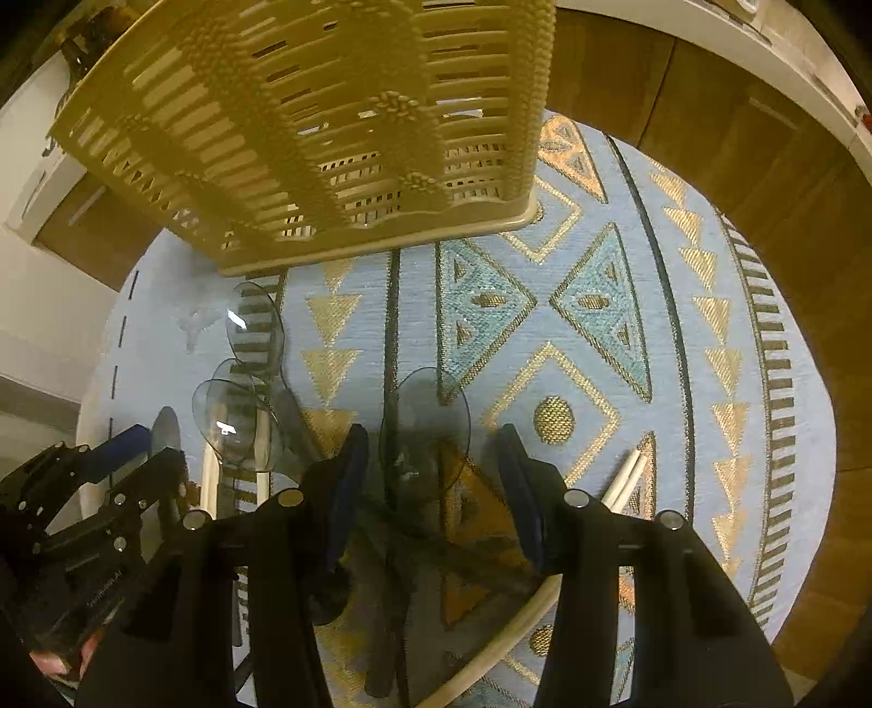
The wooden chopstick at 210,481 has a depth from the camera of fourteen centimetres.
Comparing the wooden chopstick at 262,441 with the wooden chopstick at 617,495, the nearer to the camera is the wooden chopstick at 617,495.
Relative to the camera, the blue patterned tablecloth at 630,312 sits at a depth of thirteen centimetres.
